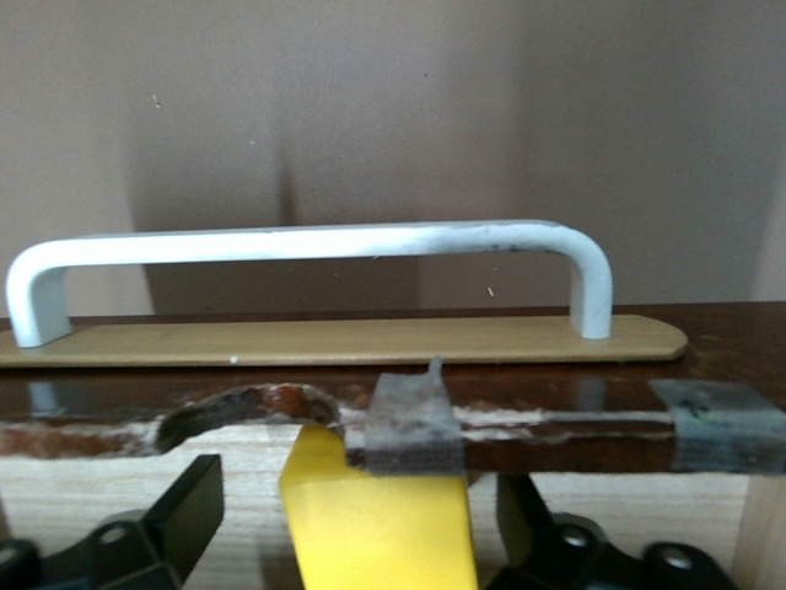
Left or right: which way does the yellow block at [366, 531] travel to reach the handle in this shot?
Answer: Left
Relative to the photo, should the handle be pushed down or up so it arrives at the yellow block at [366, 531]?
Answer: Down
